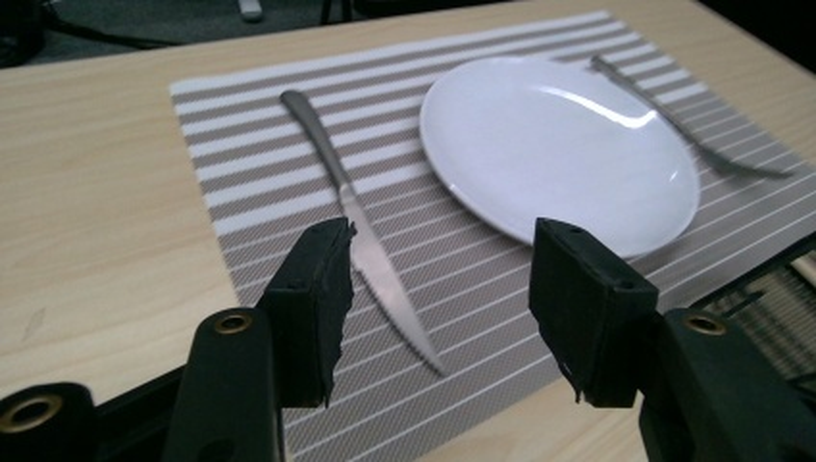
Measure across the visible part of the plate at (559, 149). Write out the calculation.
Actual size ≈ 19.8 cm
Edge pixels: (421, 124), (700, 190)
Size in pixels = √((700 - 421)² + (190 - 124)²) = 287 px
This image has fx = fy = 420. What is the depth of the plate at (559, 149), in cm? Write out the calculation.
Distance from the camera = focal length × actual size / size in pixels = 420 × 19.8 / 287 = 29.0 cm
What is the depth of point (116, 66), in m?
0.32
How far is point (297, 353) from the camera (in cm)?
7.4
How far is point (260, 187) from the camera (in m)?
0.26
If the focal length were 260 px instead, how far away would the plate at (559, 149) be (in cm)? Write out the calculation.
Distance from the camera = focal length × actual size / size in pixels = 260 × 19.8 / 287 = 17.9 cm
